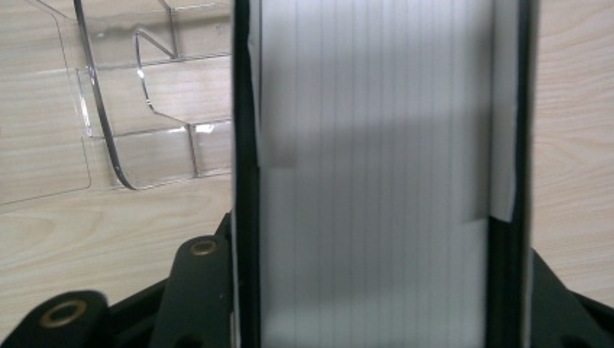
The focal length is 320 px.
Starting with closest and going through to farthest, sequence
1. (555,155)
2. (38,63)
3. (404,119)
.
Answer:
(404,119)
(38,63)
(555,155)

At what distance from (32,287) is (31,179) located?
0.313 feet

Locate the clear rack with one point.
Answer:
[136,137]

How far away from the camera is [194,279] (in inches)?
2.61

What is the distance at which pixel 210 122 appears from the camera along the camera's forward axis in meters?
0.27

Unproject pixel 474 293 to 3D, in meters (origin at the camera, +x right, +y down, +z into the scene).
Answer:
(0.034, 0.024, 0.063)

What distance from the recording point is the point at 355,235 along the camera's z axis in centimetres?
6.2

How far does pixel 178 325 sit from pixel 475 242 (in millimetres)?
58

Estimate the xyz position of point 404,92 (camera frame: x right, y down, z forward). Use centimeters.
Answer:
(1.9, -1.6, 6.0)

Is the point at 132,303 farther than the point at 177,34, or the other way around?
the point at 177,34

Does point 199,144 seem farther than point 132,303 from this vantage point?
Yes

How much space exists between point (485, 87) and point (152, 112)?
267 mm

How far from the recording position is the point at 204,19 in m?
0.26

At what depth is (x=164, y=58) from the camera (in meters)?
0.26

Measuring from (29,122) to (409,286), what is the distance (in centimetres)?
32.8

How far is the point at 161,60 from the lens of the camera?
0.863 ft

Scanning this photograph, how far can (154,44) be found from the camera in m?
0.26

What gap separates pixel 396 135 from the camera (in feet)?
0.20
